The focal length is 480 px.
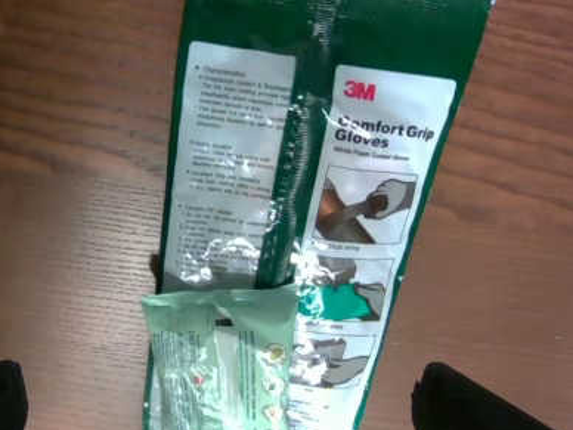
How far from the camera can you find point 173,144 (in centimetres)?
23.5

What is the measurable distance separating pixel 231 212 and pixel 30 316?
13.7 cm

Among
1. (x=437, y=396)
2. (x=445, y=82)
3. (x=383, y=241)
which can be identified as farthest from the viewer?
(x=383, y=241)

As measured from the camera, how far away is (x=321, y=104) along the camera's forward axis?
0.773 ft

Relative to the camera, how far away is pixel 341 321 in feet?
0.903

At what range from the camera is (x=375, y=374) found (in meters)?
0.312

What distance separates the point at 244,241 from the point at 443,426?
0.175 metres

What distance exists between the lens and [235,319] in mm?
249

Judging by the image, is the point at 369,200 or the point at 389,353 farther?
the point at 389,353

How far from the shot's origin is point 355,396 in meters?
0.301

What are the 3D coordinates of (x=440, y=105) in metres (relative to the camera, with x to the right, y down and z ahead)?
(0.074, -0.053, 0.247)

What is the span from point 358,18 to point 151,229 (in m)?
0.148

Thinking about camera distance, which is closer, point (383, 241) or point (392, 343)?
point (383, 241)

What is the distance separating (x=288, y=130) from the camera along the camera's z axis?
0.237 meters

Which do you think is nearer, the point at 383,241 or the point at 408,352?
the point at 383,241

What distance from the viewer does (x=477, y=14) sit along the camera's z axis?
0.782 ft

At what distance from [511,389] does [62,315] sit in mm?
287

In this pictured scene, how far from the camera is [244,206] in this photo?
0.813 ft

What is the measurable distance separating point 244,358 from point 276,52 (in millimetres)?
155

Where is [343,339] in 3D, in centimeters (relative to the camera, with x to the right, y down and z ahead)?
(3.1, 7.1, 28.0)

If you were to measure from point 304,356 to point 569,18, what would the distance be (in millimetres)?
217

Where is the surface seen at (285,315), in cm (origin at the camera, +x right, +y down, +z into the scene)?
(-0.1, 5.3, 25.5)

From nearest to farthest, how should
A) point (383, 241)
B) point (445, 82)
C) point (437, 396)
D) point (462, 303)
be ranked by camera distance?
point (437, 396) → point (445, 82) → point (383, 241) → point (462, 303)
